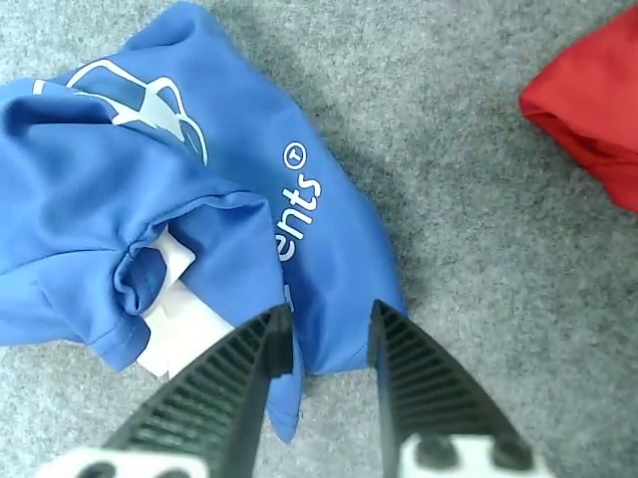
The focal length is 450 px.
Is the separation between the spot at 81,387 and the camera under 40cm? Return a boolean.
true

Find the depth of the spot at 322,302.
22.0cm

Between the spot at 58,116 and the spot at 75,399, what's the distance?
17.6cm

